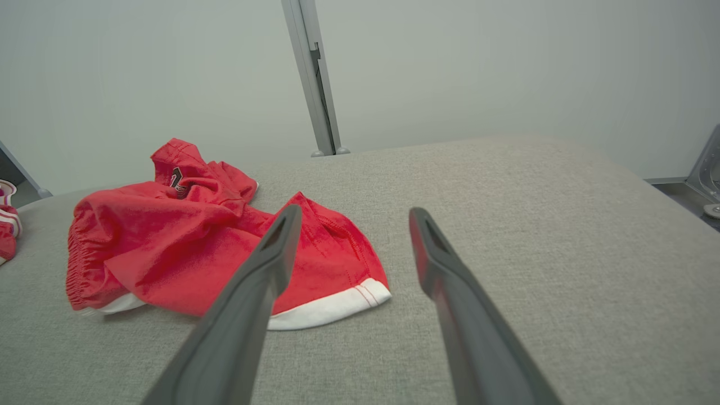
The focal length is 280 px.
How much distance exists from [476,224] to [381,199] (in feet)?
0.340

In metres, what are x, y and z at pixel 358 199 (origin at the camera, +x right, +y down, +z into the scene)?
(-0.001, -0.001, 0.321)

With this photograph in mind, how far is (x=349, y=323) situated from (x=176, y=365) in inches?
6.33

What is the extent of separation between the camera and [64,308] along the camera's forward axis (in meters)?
0.247

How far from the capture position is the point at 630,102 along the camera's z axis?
0.611m

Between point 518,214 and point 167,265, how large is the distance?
0.311 meters

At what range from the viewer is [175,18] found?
578 mm

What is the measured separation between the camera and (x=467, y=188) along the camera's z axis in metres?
0.313

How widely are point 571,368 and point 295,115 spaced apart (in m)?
0.681

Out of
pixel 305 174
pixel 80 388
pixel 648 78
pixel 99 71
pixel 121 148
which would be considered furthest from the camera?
pixel 121 148

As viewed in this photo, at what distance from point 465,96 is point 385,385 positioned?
2.090 feet

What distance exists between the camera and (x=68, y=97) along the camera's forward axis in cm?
68.5

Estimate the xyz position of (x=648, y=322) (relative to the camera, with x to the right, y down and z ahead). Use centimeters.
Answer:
(19.7, 8.3, 17.6)

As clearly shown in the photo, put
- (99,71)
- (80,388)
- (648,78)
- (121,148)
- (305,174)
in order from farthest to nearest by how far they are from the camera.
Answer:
(121,148), (99,71), (648,78), (305,174), (80,388)

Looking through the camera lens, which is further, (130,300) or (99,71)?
(99,71)

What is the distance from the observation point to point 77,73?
64.9cm

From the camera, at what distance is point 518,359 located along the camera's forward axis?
0.056 meters

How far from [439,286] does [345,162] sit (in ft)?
1.175

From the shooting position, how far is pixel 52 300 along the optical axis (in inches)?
10.08

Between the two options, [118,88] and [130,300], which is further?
[118,88]

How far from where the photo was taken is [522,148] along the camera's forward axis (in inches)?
15.15

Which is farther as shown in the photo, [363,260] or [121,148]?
[121,148]

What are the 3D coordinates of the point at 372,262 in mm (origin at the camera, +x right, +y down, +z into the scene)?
(12, 54, 236)
